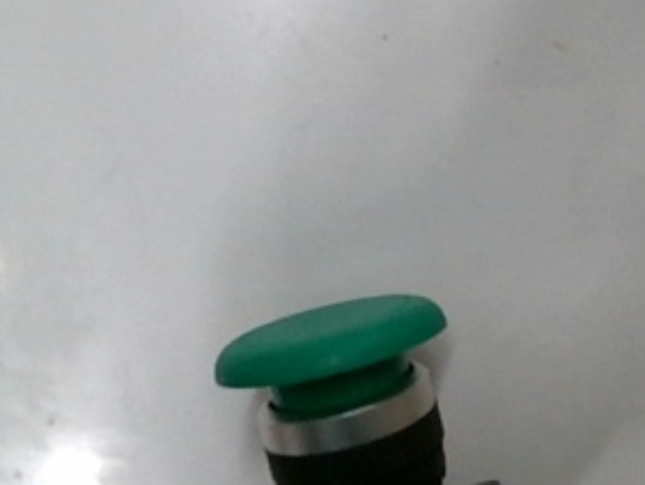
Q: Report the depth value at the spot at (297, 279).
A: 0.169m.
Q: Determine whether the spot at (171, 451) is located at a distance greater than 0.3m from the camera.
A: No.
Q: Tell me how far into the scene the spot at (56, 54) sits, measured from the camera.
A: 0.167m from the camera.
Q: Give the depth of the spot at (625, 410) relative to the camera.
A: Approximately 0.166m.
